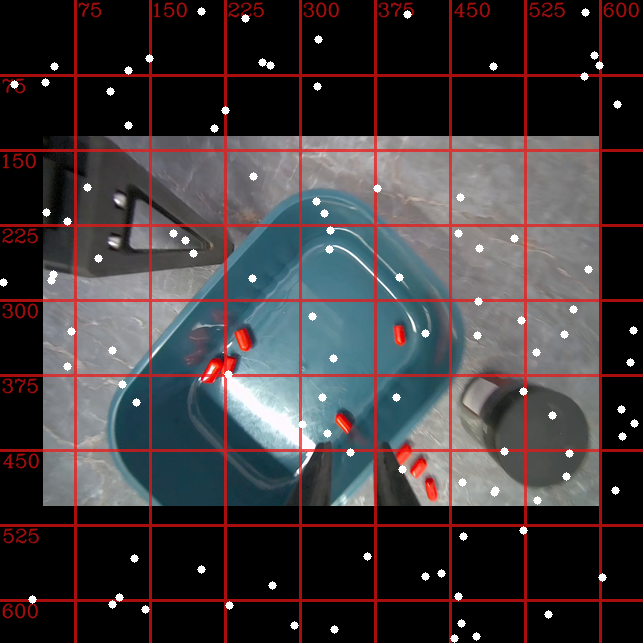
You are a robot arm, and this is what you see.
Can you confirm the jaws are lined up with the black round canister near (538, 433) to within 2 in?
No.
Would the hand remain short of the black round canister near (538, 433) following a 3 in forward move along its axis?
No.
